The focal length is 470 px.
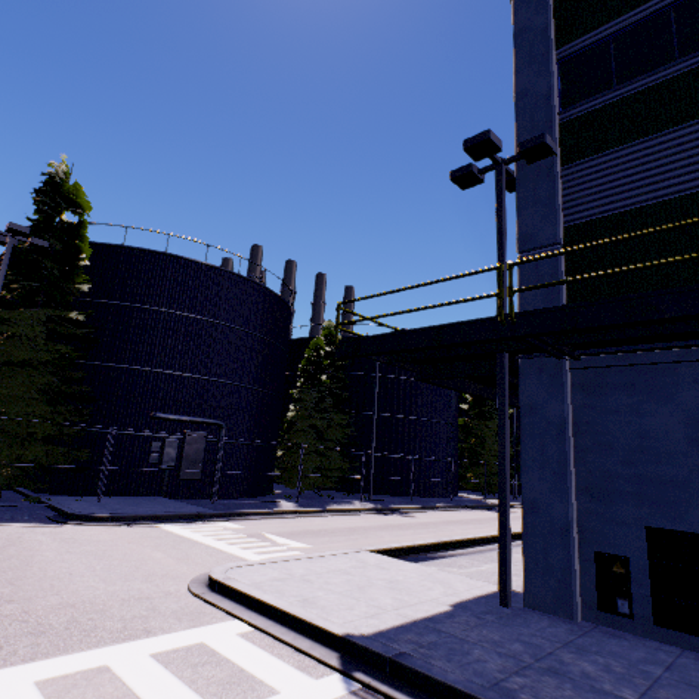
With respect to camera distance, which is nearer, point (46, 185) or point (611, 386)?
point (611, 386)

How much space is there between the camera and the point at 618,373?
9.40m

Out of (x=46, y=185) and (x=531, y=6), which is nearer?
(x=531, y=6)

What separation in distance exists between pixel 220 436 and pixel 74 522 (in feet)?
31.4

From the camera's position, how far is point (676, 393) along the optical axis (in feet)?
28.6

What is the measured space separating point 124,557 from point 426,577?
729 cm

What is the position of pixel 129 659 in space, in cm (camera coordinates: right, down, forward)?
(-294, 412, 631)

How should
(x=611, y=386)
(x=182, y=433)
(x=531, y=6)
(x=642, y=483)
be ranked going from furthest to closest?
1. (x=182, y=433)
2. (x=531, y=6)
3. (x=611, y=386)
4. (x=642, y=483)

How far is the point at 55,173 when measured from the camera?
2031 centimetres

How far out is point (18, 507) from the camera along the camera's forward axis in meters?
16.7

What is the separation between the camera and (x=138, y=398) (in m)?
22.6

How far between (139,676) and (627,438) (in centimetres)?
874

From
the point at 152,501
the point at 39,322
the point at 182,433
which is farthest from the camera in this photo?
the point at 182,433

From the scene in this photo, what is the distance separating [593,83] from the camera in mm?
11049

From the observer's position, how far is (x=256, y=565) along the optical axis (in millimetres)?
10889

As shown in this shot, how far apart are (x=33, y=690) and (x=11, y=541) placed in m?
8.66

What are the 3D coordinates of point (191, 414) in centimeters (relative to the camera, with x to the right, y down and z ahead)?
(-808, 328, 2379)

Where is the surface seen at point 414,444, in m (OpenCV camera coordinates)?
(5.07, 7.48, 38.14)

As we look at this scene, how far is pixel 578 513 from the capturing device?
940 centimetres

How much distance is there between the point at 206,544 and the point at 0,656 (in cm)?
806

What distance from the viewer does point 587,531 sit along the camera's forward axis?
9236mm

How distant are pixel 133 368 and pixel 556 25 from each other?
2117 cm

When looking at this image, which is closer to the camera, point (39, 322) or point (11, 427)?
point (11, 427)
